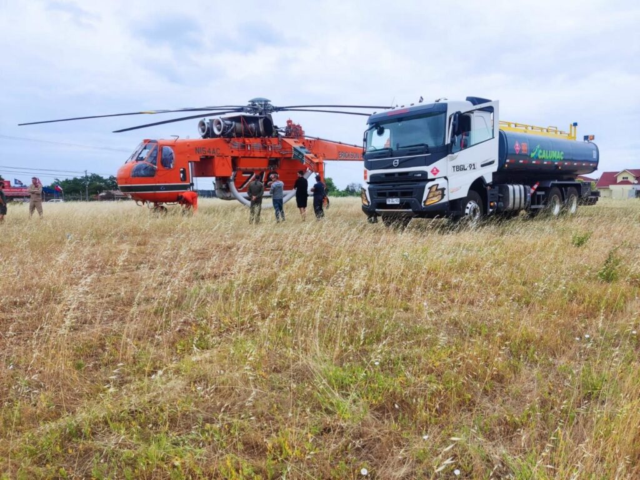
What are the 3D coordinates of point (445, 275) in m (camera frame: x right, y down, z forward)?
(1.68, 0.48, 5.71)

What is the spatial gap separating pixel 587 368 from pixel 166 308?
3836mm

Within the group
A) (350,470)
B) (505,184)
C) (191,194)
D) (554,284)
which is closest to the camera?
(350,470)

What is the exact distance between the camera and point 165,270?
6.27 metres

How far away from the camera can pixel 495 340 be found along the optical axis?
3500 millimetres

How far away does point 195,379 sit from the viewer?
3.03 m

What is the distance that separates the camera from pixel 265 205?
1578 centimetres

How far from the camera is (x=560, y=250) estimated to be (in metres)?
7.17

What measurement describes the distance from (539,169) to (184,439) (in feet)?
43.4

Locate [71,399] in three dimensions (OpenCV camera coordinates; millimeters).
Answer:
(-1667, 1067, 2850)

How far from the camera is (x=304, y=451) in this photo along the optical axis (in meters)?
2.27

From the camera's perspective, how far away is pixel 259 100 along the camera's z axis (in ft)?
53.3

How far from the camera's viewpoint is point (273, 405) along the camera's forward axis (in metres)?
2.70

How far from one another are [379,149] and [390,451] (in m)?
9.34

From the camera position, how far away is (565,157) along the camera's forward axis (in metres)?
13.8

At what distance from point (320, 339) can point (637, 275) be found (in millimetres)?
4519

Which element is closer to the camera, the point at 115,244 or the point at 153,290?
the point at 153,290

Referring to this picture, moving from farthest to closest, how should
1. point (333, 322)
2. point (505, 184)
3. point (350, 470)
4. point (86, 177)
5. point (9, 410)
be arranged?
point (86, 177) > point (505, 184) > point (333, 322) > point (9, 410) > point (350, 470)

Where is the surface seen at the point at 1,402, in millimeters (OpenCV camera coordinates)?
(-2107, 1077, 2811)

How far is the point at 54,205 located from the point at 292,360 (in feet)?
88.3

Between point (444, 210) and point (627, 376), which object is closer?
point (627, 376)

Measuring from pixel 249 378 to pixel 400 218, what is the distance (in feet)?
30.9

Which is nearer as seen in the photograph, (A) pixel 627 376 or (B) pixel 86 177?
(A) pixel 627 376
